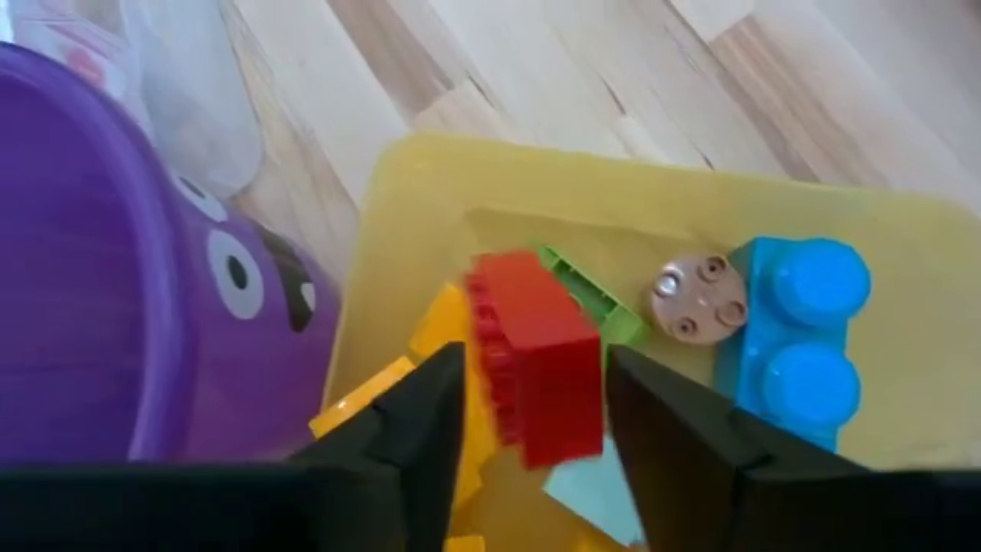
### Exercise: find the lateral displacement from the fingertips to the blue brick near [794, 338]. Answer in meters. Round it. Answer in JSON. Positive means right.
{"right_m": 0.09}

### How far is the red brick near [535, 356] displaced vertically from the end effector's aim, in the end effector frame? Answer in meters. Round it. Answer in JSON. Positive means up.
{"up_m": 0.01}

### How far in front of the end effector tip, along its axis, is the blue brick near [794, 338]? Answer in meters. Round it. Answer in JSON.
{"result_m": 0.05}

